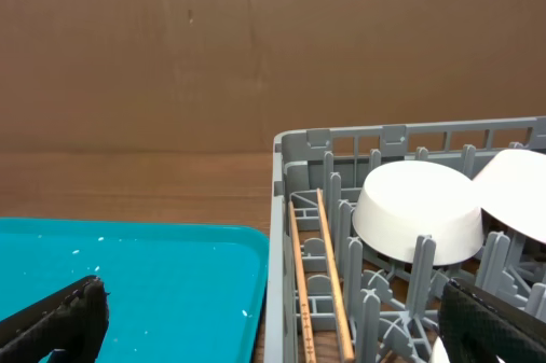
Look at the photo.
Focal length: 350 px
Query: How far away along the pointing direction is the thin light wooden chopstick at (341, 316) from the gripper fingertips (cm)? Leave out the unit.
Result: 12.1
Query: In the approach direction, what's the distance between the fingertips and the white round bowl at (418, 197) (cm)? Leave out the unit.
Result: 18.8
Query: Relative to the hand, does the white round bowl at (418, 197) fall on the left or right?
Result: right
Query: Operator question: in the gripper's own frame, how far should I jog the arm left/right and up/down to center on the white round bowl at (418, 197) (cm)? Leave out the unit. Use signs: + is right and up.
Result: 12.3, -7.5
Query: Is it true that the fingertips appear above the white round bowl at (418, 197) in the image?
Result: no
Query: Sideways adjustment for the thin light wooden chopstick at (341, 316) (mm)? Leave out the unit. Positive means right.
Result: 51
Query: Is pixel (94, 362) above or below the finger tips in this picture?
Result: below
